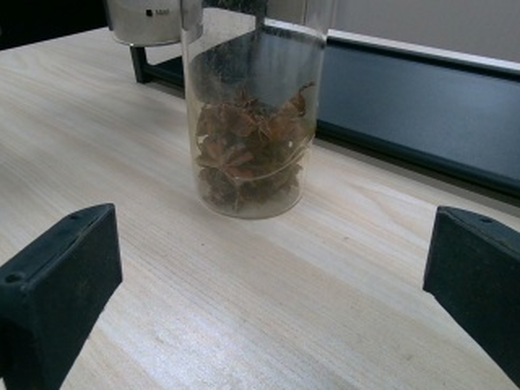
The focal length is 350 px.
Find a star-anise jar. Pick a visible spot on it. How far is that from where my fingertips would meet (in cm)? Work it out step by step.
Where the fingertips would meet: at (266, 215), depth ≈ 11.2 cm
Star-anise jar: at (252, 41), depth ≈ 14.3 cm
Forward = object depth - fingertip depth = 14.3 - 11.2 = 3.1 cm
Right of the fingertips ≈ -0.3 cm
Down from the fingertips ≈ -6.9 cm
Distance = √(forward² + right² + down²) = √(3.1² + (-0.3)² + (-6.9)²) = 7.6 cm
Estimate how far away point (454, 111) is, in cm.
27.5
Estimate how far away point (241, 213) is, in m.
0.19
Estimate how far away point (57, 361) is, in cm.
6.7
